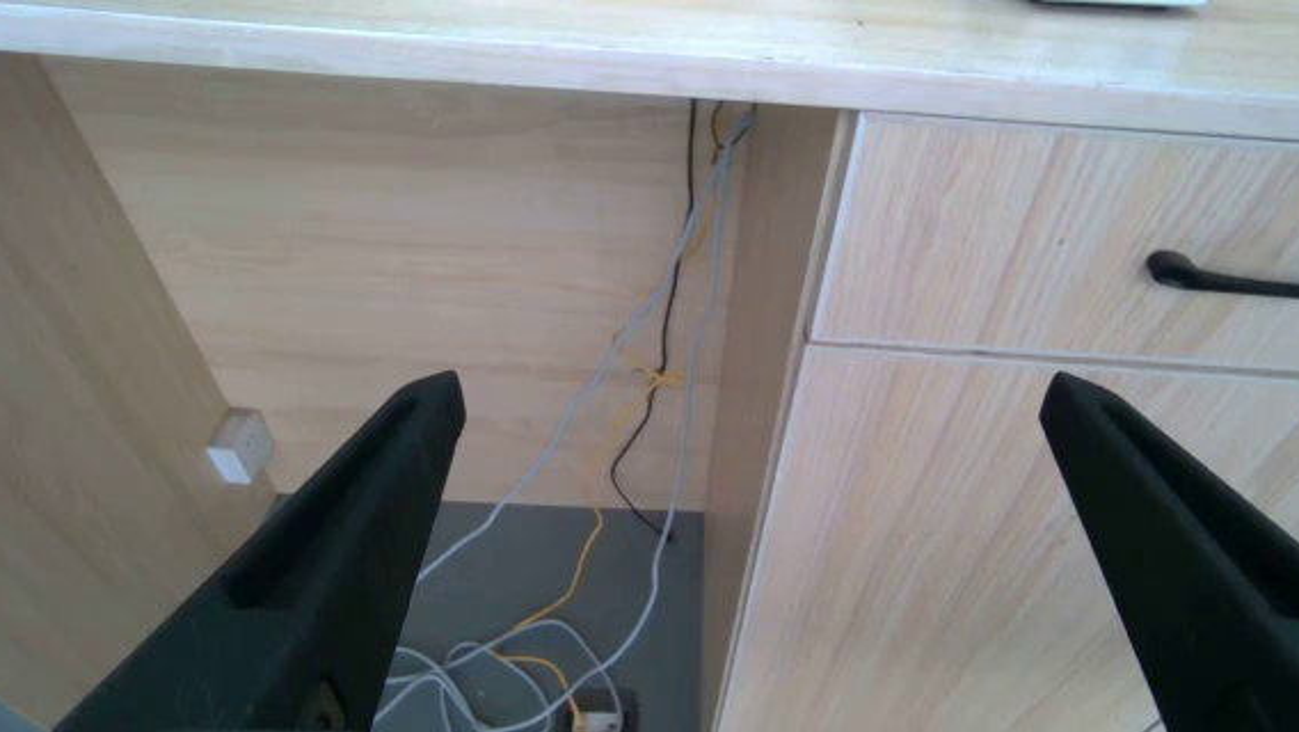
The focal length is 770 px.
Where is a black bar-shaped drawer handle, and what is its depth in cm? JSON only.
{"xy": [1277, 282], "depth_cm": 36.3}
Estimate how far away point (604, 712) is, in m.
1.14
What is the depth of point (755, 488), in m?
0.55
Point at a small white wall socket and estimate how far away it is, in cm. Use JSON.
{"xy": [238, 447], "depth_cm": 115.6}
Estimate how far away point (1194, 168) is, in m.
0.34
